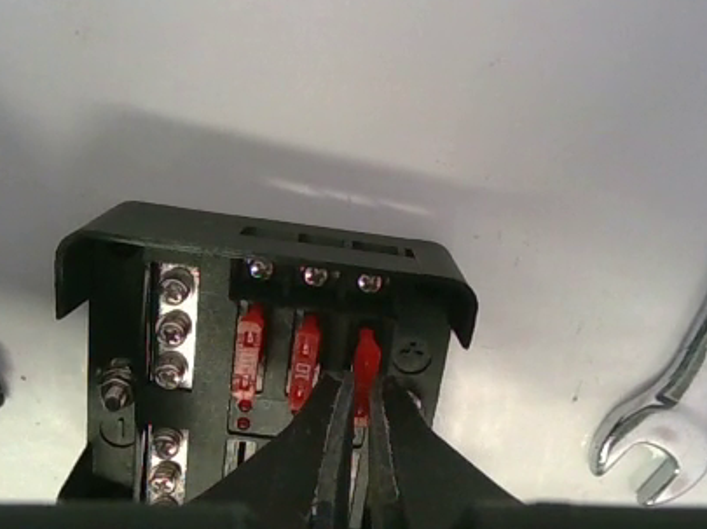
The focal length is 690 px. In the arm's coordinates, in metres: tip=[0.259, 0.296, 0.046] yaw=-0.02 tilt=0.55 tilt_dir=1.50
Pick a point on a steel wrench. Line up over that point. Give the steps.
Steel wrench: pixel (669, 416)
Where the gripper would land: (349, 334)
Error right in the picture ≈ 0.088 m
Error up in the picture ≈ -0.024 m
Picture right, in the arm's axes = (cos(yaw), sin(yaw)) = (cos(-0.02), sin(-0.02)) = (1.000, -0.020)
Picture up, in the arm's axes = (-sin(yaw), cos(yaw)) = (0.020, 1.000)
Move = error right × picture right + error up × picture up = 0.088 × (1.000, -0.020) + (-0.024) × (0.020, 1.000) = (0.088, -0.026) m
New position = tip + move = (0.259, 0.296) + (0.088, -0.026) = (0.347, 0.270) m
Distance to move = √(0.088² + (-0.026)²) = 0.092 m
Already lined up (within 0.02 m)? 0.092 ≥ 0.02, so no
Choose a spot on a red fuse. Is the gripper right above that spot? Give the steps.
Red fuse: pixel (250, 329)
Where the gripper would land: (349, 334)
Error right in the picture ≈ -0.020 m
Error up in the picture ≈ 0.014 m
Picture right, in the arm's axes = (cos(yaw), sin(yaw)) = (cos(-0.02), sin(-0.02)) = (1.000, -0.020)
Picture up, in the arm's axes = (-sin(yaw), cos(yaw)) = (0.020, 1.000)
Move = error right × picture right + error up × picture up = -0.020 × (1.000, -0.020) + 0.014 × (0.020, 1.000) = (-0.020, 0.014) m
New position = tip + move = (0.259, 0.296) + (-0.020, 0.014) = (0.239, 0.310) m
Distance to move = √((-0.020)² + 0.014²) = 0.024 m
Lined up (within 0.02 m)? 0.024 ≥ 0.02, so no
